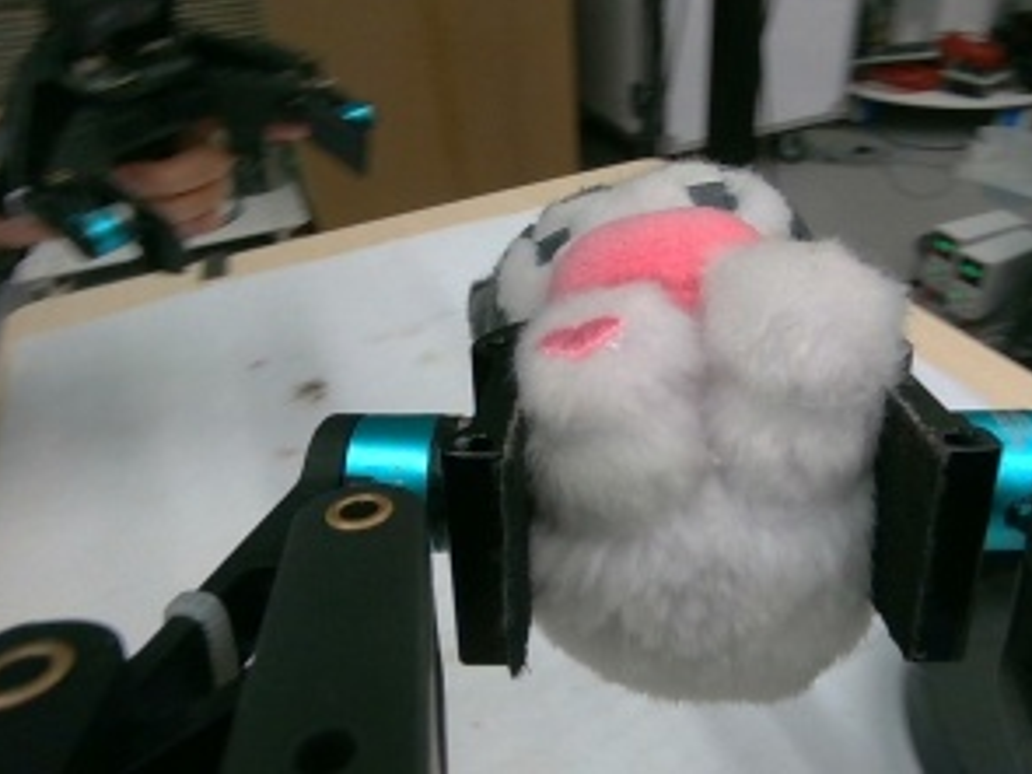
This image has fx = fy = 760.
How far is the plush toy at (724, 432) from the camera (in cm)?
8.3
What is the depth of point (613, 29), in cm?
226.3
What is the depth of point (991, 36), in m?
2.836
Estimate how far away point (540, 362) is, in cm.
8.2
